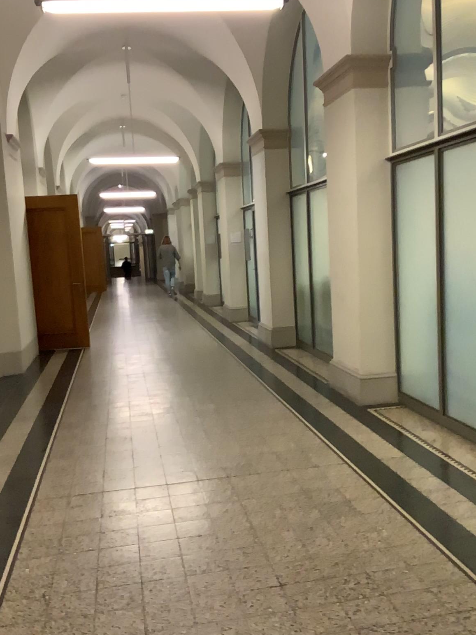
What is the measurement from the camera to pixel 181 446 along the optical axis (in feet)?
15.9

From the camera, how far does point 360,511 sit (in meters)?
3.62

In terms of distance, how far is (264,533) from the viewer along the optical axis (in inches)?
135

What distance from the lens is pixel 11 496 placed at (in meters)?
4.05

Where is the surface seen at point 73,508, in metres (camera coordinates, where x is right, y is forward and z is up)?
(-0.95, 3.83, -1.11)

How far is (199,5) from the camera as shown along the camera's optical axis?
13.3 feet

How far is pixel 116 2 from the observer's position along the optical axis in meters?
3.99

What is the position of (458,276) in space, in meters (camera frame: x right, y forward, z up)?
(1.62, 4.81, 0.30)

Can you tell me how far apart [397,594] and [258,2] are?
11.5 feet

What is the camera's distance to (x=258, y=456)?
15.1 ft

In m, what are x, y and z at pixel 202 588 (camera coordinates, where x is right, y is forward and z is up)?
(-0.15, 2.90, -1.19)

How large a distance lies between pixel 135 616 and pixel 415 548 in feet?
4.44

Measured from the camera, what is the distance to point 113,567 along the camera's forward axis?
3128mm

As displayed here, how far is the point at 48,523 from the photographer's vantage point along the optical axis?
364 centimetres
